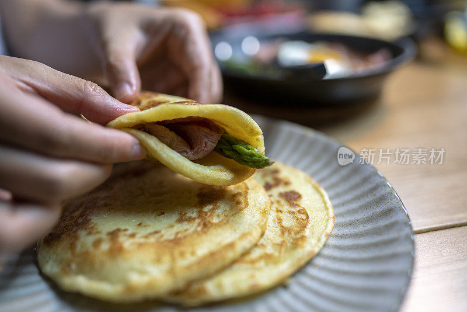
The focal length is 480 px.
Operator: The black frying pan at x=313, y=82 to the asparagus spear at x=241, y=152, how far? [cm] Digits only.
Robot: 17.5
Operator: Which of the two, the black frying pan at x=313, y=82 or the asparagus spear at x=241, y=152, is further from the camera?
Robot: black frying pan
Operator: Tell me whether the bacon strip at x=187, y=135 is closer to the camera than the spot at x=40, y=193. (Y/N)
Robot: N.
